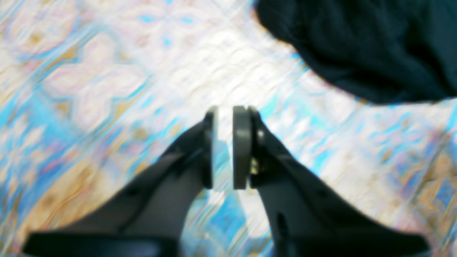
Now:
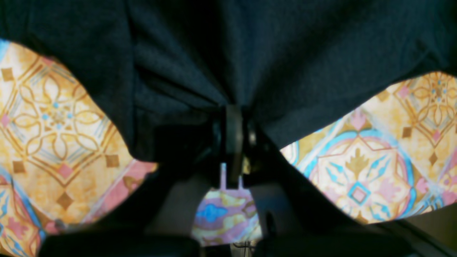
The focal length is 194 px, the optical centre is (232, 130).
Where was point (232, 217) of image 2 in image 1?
out of view
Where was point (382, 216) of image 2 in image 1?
out of view
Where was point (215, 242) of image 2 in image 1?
out of view
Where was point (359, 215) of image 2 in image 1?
out of view
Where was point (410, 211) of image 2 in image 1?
out of view
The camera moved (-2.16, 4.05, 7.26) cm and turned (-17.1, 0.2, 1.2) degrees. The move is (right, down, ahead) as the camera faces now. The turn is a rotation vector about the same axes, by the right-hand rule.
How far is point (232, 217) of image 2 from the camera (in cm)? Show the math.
In image 1: out of view, so can't triangulate
Depth by eye ≈ 12.6 cm
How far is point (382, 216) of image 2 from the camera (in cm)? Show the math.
In image 1: out of view, so can't triangulate
Depth by eye ≈ 13.5 cm
